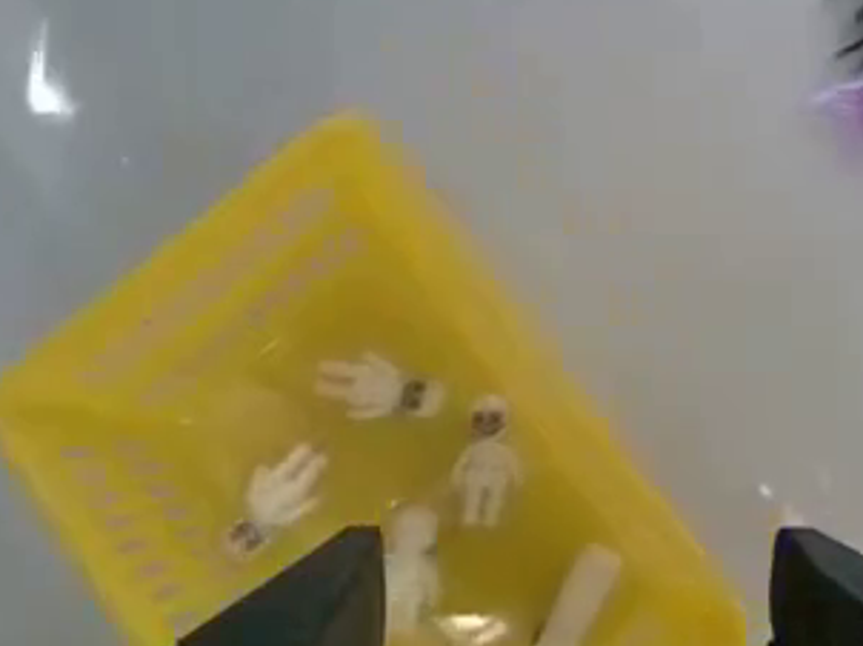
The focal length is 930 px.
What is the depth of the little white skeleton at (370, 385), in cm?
25.7
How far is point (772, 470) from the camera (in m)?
0.253
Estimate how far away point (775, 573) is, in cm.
10.7
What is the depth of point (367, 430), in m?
0.256
